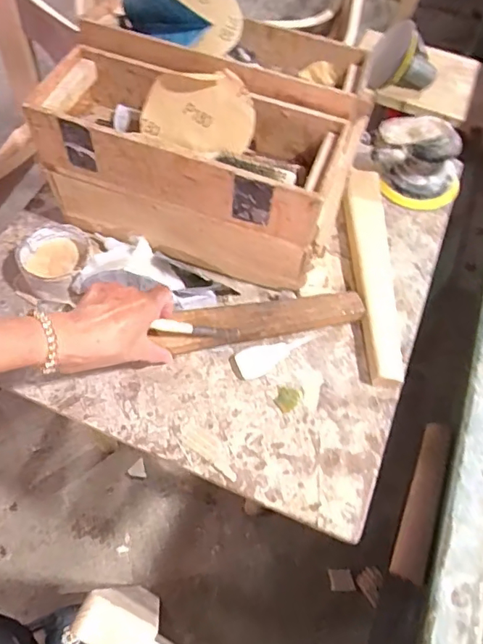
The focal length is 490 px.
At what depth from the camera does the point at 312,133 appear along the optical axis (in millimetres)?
527

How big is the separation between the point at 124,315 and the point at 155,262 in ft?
0.465

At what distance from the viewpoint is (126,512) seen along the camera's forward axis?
1075 millimetres

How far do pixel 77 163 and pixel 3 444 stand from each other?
843mm

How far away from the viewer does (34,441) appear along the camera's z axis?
1.139 meters

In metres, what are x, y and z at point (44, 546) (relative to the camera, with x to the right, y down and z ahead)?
(-0.414, 0.472, 1.032)

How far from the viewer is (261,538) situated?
1.050m

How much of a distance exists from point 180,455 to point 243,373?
11.1cm

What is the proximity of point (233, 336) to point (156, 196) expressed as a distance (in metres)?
0.173

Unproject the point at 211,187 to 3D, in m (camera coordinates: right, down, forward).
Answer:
(-0.030, -0.134, 0.488)

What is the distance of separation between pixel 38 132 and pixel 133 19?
0.621 feet

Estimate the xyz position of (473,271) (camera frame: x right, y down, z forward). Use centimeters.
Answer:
(37.8, -8.2, 80.1)

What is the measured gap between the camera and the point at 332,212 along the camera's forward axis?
1.689 feet

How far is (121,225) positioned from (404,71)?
629 mm

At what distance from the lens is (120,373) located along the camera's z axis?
547 mm

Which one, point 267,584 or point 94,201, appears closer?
point 94,201

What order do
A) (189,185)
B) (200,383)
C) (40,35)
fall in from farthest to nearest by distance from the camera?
(40,35), (200,383), (189,185)

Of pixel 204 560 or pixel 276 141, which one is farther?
pixel 204 560

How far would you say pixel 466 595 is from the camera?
433 mm

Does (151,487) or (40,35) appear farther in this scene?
(151,487)

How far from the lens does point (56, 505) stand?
3.531 feet

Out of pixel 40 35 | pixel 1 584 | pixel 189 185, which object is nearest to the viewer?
pixel 189 185

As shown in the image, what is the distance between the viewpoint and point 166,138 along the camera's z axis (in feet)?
1.714
